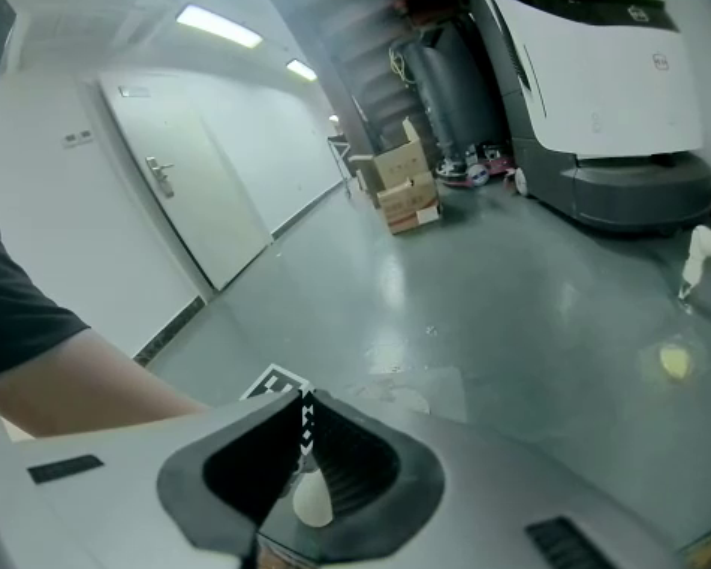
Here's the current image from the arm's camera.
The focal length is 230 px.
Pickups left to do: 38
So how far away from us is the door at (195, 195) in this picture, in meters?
Depth: 1.418 meters.
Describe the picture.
A gripper and part of a person's arm are seen in an indoor space with a shiny floor, a closed pale door, cardboard boxes and a large white and dark grey machine.
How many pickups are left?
38 pickups
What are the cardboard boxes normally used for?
They are normally used for packing, storing or shipping things.
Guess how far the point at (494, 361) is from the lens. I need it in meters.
Close to 0.430 meters.
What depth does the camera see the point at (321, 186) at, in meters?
Close to 3.564 meters.
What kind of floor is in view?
It is a smooth, shiny grey-green indoor floor.
